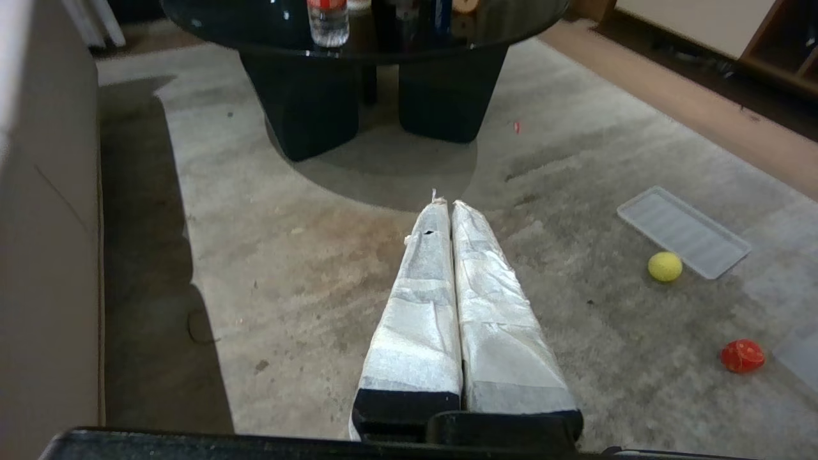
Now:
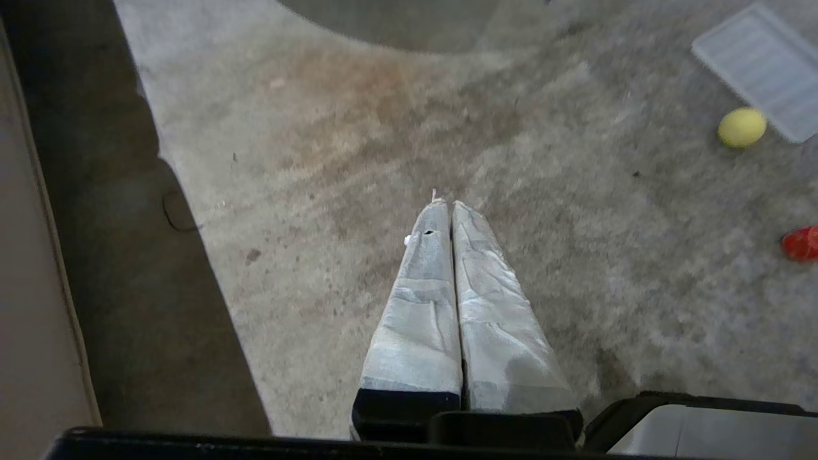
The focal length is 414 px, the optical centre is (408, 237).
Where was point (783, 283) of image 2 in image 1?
[731, 393]
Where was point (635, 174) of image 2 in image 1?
[589, 301]
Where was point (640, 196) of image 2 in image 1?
[596, 319]
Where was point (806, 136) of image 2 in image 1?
[717, 274]
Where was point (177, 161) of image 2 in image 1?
[205, 287]
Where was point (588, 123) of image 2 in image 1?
[546, 263]
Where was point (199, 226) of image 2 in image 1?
[216, 339]
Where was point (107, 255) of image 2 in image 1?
[127, 364]
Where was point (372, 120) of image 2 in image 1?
[372, 259]
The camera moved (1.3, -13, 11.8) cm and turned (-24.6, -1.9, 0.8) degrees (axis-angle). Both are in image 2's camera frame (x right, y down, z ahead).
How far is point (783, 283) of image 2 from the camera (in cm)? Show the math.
In image 1: (731, 393)
Lens distortion: small
With the camera's turn undone = (731, 393) rotated by (24.6, 1.9, -0.8) degrees = (734, 206)
Shift in y = 206 − 283 = -77 px
Pixels from centre = 206 − 237 = -31 px
Depth = (focal length × move down − pixels from centre × move ahead) ÷ shift = (414 × (-13) − (-31) × 11.8) ÷ (-77) = (-5382 − (-365.8)) ÷ (-77) = -5016.2 ÷ (-77) = 65.1 cm
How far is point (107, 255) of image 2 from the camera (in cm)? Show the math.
In image 1: (127, 364)
Lens distortion: small
With the camera's turn undone = (127, 364) rotated by (24.6, 1.9, -0.8) degrees = (157, 185)
Shift in y = 185 − 255 = -70 px
Pixels from centre = 185 − 237 = -52 px
Depth = (focal length × move down − pixels from centre × move ahead) ÷ shift = (414 × (-13) − (-52) × 11.8) ÷ (-70) = (-5382 − (-613.6)) ÷ (-70) = -4768.4 ÷ (-70) = 68.1 cm
